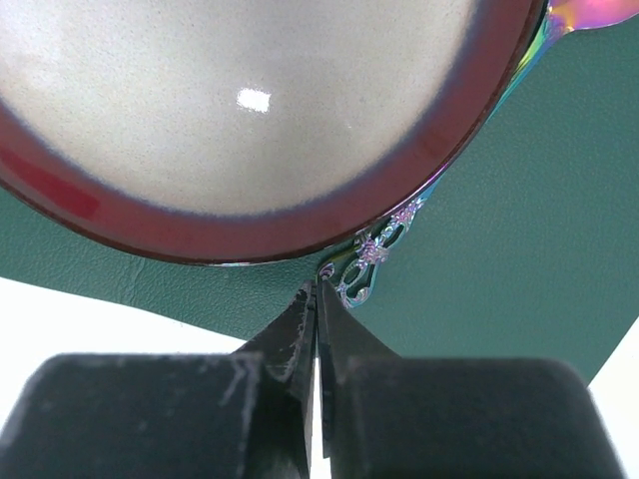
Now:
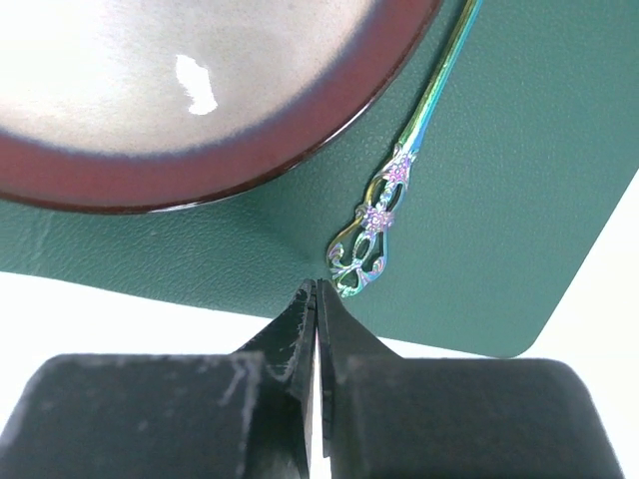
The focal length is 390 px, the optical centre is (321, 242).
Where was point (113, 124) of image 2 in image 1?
[206, 189]
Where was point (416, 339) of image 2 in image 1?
hidden
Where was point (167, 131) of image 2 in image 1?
[249, 196]
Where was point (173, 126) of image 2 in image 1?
[254, 192]
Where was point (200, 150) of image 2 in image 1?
[275, 213]
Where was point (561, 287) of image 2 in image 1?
[605, 352]
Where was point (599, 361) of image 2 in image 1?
out of view
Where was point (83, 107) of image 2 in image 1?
[184, 175]
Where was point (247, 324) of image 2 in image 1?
hidden
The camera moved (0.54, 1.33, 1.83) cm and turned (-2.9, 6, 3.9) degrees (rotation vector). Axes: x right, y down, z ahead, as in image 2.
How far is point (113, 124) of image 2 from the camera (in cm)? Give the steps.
Same point in image 1: (206, 189)
Lens distortion: small
Without the rotation = (206, 189) rotated by (2.9, -6, -3.9) degrees = (155, 176)
Disparity in y = 176 − 124 = 52 px
Pixels from centre = 176 − 242 = -66 px
Depth = (focal length × move down − pixels from centre × move ahead) / disparity = (390 × 1.33 − (-66) × 1.83) / 52 = (518.7 − (-120.78)) / 52 = 639.48 / 52 = 12.3 cm
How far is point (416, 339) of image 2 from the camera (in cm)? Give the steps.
Same point in image 1: hidden, so can't triangulate
Estimated depth ≈ 18.5 cm
